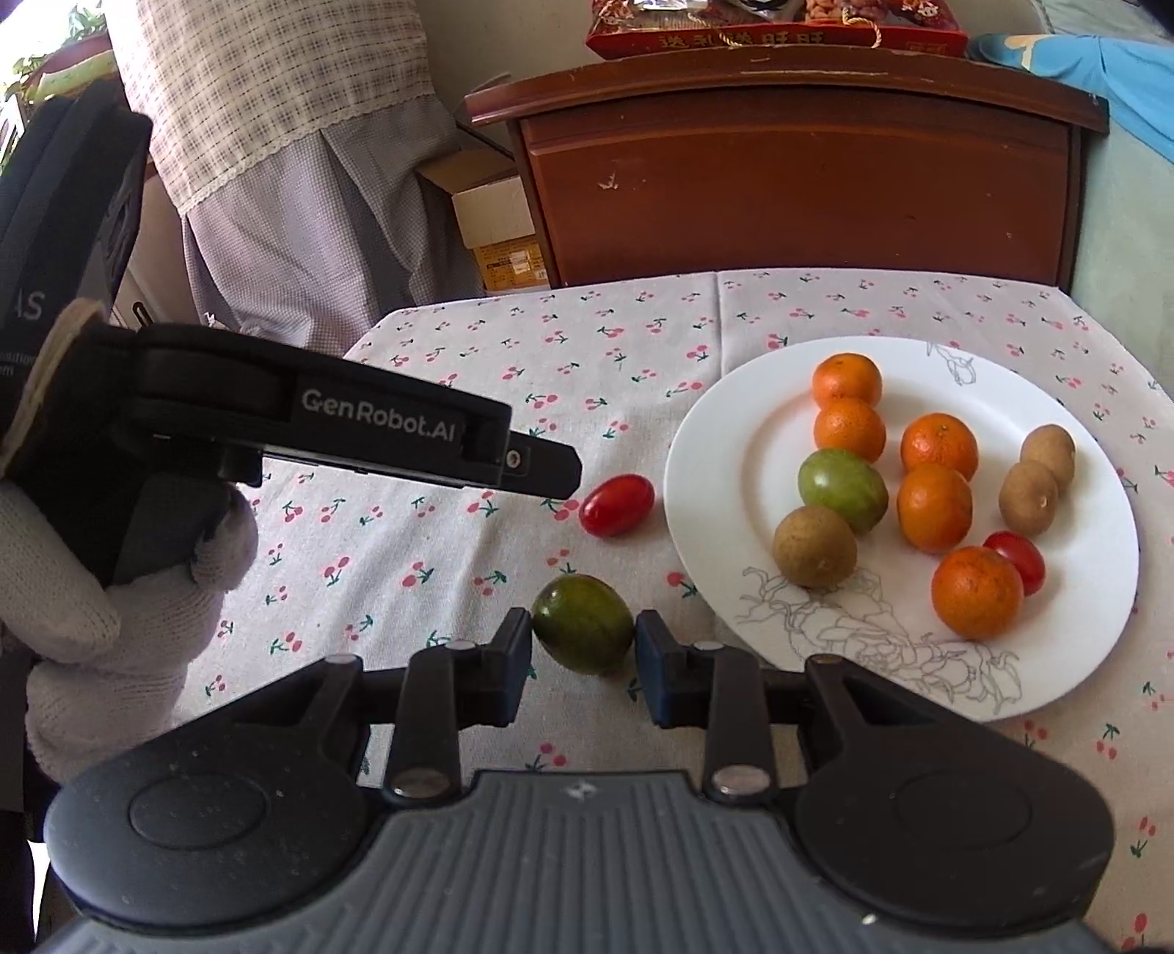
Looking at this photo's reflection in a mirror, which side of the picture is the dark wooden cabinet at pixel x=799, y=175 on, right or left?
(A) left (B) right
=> (A)
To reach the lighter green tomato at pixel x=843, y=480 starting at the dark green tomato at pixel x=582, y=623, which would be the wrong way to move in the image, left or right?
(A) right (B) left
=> (B)
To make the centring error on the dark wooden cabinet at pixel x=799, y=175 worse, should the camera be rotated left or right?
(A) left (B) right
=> (A)
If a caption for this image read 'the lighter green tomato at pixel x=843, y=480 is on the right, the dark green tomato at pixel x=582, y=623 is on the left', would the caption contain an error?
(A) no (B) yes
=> (A)
